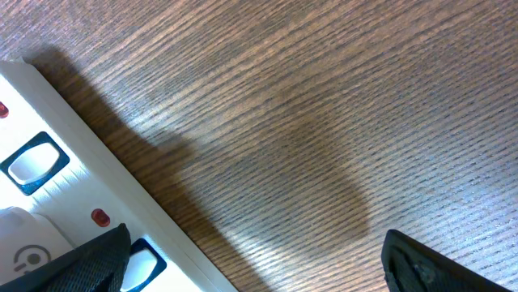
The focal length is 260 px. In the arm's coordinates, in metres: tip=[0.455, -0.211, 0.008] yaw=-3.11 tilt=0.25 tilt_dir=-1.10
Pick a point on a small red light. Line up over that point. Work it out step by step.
Small red light: pixel (99, 216)
Going straight down, the gripper lands at: (261, 217)
Offset right in the image ≈ -0.060 m
Offset up in the image ≈ 0.008 m
Image right, in the arm's axes = (cos(yaw), sin(yaw)) = (cos(-3.11), sin(-3.11)) = (-1.000, -0.032)
Image up, in the arm's axes = (-sin(yaw), cos(yaw)) = (0.032, -1.000)
Move = offset right · image right + offset up · image up = -0.060 · (-1.000, -0.032) + 0.008 · (0.032, -1.000) = (0.060, -0.006) m
New position = tip + move = (0.455, -0.211) + (0.060, -0.006) = (0.515, -0.217) m
Length of the move = √(0.060² + (-0.006)²) = 0.060 m
Lined up to begin with (within 0.02 m)? 0.060 ≥ 0.02, so no
